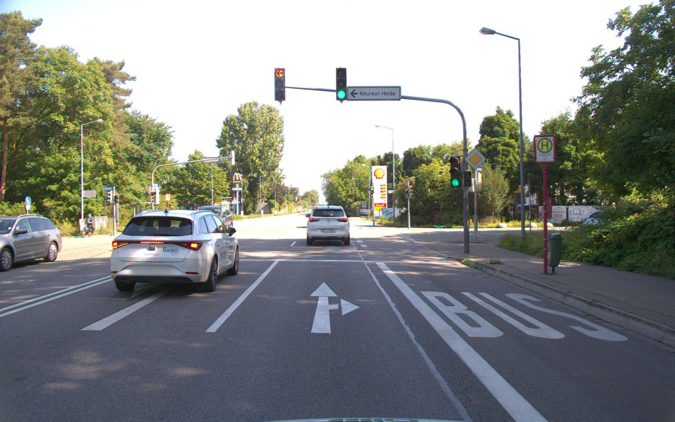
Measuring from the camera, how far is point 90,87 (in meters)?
47.1

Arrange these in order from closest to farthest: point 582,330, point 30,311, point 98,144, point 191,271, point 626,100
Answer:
point 582,330 → point 30,311 → point 191,271 → point 626,100 → point 98,144

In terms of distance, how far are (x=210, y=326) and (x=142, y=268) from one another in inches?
109

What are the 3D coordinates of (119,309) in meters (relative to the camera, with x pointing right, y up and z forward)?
(-3.33, -1.45, 8.46)

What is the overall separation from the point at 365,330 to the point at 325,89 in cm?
1481

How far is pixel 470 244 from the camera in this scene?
25254mm

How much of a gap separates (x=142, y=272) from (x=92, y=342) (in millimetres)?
3132

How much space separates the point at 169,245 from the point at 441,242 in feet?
61.2

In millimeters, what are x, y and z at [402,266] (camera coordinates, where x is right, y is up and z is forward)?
(1617, -1540, 15474)

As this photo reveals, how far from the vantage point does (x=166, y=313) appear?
8145 mm

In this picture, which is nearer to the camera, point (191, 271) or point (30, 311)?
point (30, 311)

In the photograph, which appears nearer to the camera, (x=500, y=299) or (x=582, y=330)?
(x=582, y=330)

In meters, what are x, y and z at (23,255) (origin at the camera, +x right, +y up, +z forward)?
(-8.98, -1.29, 15.97)

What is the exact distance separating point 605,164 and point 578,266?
63.0 feet

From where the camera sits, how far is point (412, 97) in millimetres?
20935

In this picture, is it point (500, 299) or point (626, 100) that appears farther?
point (626, 100)

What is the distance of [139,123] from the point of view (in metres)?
73.9

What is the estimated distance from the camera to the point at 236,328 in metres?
7.25

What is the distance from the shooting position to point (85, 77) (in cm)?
4667

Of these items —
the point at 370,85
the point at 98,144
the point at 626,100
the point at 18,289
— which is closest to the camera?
the point at 18,289

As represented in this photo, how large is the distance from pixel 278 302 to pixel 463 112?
13.8 metres

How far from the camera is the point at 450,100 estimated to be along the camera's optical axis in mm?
20918

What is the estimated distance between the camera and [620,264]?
14.8 metres
